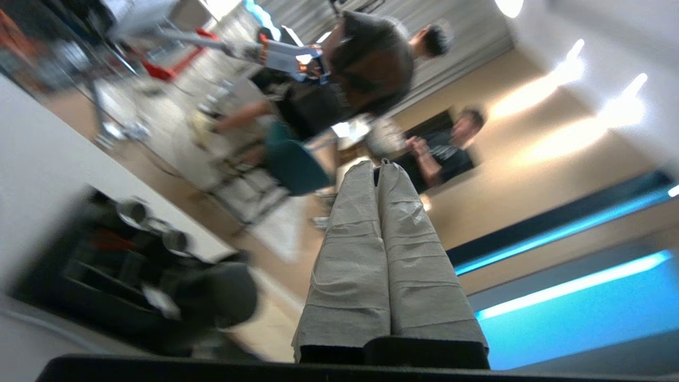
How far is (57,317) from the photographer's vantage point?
1.872 feet

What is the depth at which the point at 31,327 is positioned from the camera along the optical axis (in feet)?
1.765

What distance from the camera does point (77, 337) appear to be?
582 millimetres

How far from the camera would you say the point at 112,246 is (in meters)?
0.659

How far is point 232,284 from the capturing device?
24.28 inches

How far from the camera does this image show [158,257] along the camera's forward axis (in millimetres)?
701

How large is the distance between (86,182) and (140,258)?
0.213 metres

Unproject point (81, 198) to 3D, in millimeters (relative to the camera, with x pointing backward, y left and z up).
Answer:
(-701, 532, -11)

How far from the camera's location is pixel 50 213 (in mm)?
638

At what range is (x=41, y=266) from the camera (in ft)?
1.909

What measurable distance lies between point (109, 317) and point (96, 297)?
56mm

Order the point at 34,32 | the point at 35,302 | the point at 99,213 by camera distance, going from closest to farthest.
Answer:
1. the point at 35,302
2. the point at 99,213
3. the point at 34,32

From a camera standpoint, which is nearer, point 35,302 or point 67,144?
point 35,302

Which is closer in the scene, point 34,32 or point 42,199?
point 42,199

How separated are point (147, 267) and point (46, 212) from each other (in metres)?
0.203

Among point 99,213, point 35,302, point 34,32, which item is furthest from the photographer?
point 34,32

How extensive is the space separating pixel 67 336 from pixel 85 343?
0.103 feet

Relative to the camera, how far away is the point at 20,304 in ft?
1.772

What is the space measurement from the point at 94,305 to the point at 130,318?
64mm

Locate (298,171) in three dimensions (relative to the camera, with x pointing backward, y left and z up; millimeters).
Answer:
(-1906, 226, 121)

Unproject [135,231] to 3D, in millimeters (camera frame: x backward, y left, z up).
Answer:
(-683, 410, -78)

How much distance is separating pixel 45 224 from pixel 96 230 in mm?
79
